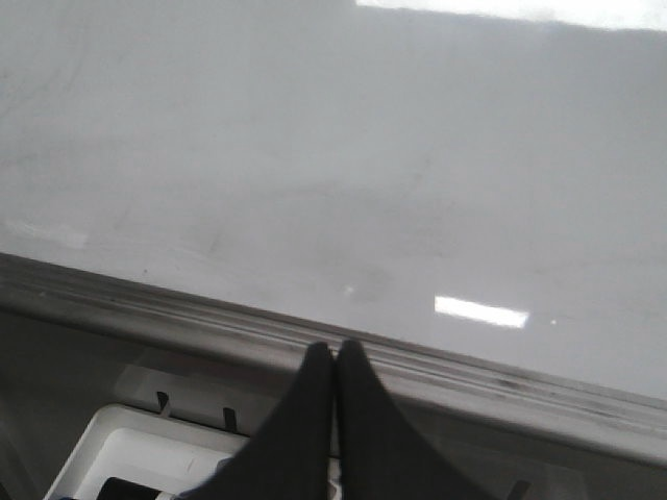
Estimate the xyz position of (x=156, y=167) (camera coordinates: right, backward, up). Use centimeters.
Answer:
(-6.7, -18.9, 2.7)

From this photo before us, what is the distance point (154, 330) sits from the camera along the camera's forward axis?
18.1 cm

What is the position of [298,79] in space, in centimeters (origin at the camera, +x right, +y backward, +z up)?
(-1.4, -18.4, 5.7)

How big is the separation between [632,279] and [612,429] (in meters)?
0.05

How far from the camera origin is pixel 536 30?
0.17m

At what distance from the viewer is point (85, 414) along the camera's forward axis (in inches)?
12.75

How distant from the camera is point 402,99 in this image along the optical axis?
0.586 feet

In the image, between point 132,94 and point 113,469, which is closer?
point 132,94

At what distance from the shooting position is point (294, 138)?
18.3cm

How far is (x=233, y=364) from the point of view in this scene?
17.9cm

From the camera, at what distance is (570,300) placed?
6.61 inches

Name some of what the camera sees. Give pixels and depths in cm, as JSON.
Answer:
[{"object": "white tray", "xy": [137, 449], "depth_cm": 30.3}]

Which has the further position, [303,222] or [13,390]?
[13,390]

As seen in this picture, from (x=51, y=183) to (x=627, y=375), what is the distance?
213mm

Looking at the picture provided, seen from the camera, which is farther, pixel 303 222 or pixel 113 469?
pixel 113 469

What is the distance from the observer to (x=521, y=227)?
6.74 inches

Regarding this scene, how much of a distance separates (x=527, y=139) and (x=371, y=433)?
0.13 meters

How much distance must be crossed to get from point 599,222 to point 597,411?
6.1 centimetres
